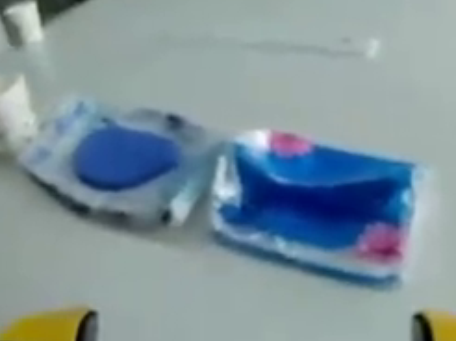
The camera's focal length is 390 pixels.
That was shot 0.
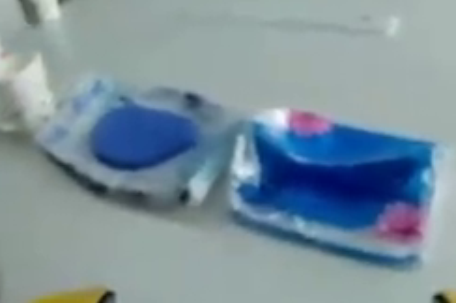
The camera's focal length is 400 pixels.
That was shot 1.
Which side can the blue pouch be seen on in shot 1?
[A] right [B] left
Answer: A
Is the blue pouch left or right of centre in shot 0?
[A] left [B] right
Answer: B
